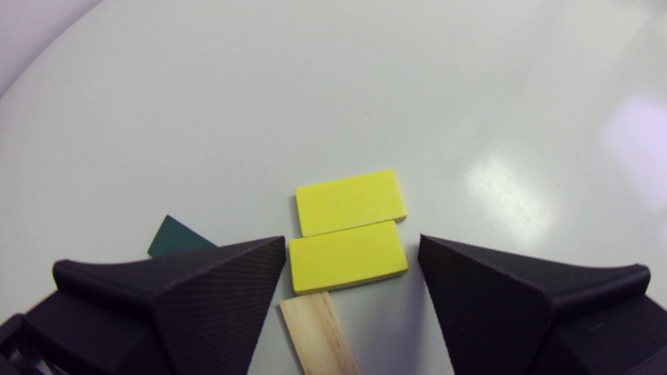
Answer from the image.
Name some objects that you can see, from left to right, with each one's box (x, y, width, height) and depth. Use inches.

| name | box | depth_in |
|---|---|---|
| dark green block | [147, 215, 68, 43] | 4.4 |
| yellow block | [289, 220, 119, 75] | 4.3 |
| yellow block | [295, 169, 112, 68] | 4.7 |

